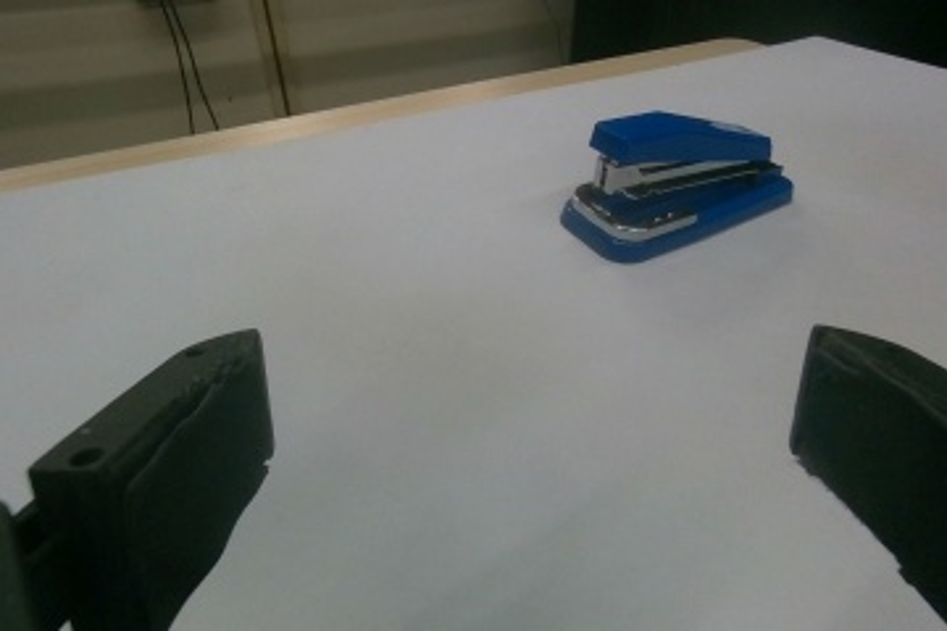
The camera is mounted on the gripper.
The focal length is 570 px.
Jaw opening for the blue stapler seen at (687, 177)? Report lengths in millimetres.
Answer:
66
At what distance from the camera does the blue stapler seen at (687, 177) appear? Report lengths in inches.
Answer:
11.5
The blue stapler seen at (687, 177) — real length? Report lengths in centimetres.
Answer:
11.3
